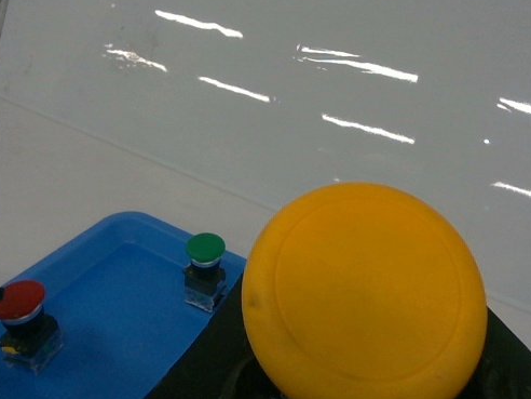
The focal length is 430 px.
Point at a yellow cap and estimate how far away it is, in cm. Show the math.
Position in the image: (365, 301)
Opposite edges: (243, 293), (484, 293)
Apparent span = 484 − 243 = 241 px
Actual span ≈ 3.7 cm
Distance from the camera = focal length × actual span / apparent span = 430 × 3.7 / 241 = 6.6 cm
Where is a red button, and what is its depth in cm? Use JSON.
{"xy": [22, 297], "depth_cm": 34.1}
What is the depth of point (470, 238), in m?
0.536
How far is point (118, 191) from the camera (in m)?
0.607
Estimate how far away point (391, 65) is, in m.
0.570
